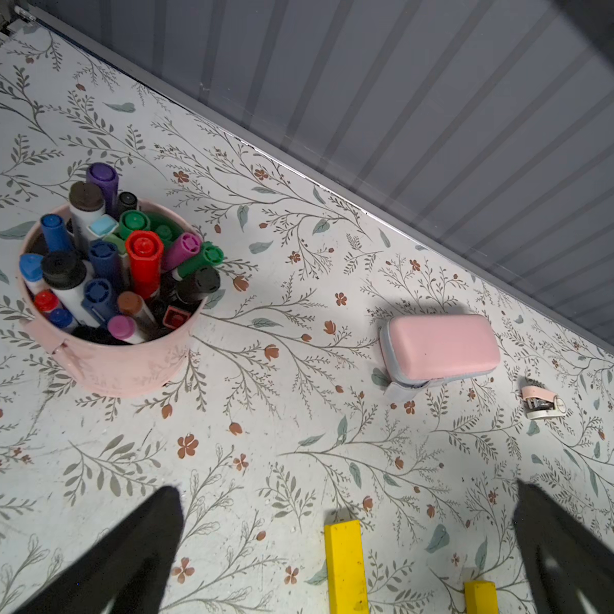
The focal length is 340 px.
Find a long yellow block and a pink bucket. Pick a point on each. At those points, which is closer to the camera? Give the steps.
Long yellow block: at (344, 544), depth ≈ 28.7 cm
Pink bucket: at (112, 369), depth ≈ 20.3 cm
Compare the depths: 20.3 < 28.7
Closer: pink bucket
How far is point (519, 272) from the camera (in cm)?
59.9
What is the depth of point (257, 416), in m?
0.31
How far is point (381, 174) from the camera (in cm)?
48.7
